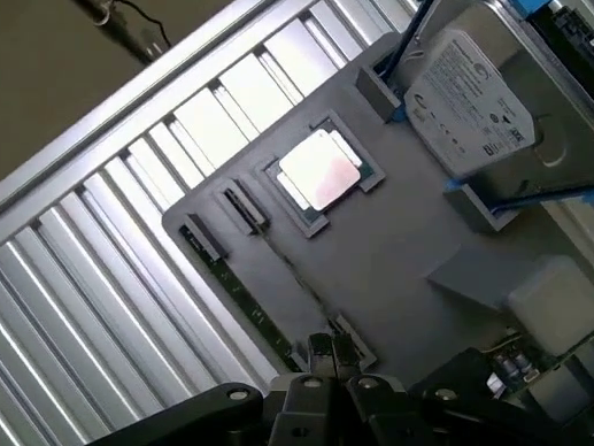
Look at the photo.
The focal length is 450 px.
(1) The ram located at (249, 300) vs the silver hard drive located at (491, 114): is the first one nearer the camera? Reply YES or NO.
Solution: NO
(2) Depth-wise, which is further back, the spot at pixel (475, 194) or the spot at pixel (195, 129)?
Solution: The spot at pixel (195, 129)
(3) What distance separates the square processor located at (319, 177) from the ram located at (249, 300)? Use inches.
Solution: Approx. 3.6 inches
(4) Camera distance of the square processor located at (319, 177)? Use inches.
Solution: Approx. 11.4 inches
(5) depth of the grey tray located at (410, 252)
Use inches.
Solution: Approx. 11.8 inches
